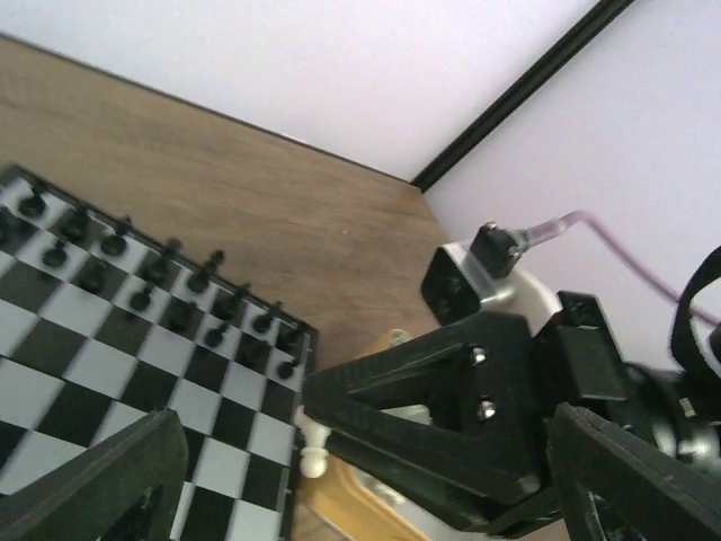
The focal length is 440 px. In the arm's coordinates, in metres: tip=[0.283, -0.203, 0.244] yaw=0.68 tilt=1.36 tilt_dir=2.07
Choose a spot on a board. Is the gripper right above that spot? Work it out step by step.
Board: at (88, 361)
Spot straight below the gripper: below the image
Offset right in the image ~ -0.051 m
Offset up in the image ~ 0.123 m
Image right, in the arm's axes = (cos(yaw), sin(yaw)) = (cos(0.68), sin(0.68)) = (0.778, 0.629)
Image up, in the arm's axes = (-sin(yaw), cos(yaw)) = (-0.629, 0.778)
Move = offset right * image right + offset up * image up = -0.051 * (0.778, 0.629) + 0.123 * (-0.629, 0.778) = (-0.117, 0.064) m
Target = tip + move = (0.283, -0.203) + (-0.117, 0.064) = (0.166, -0.139) m
Distance to move = sqrt((-0.117)**2 + 0.064**2) = 0.133 m
Lined up (within 0.02 m)? 0.133 >= 0.02, so no
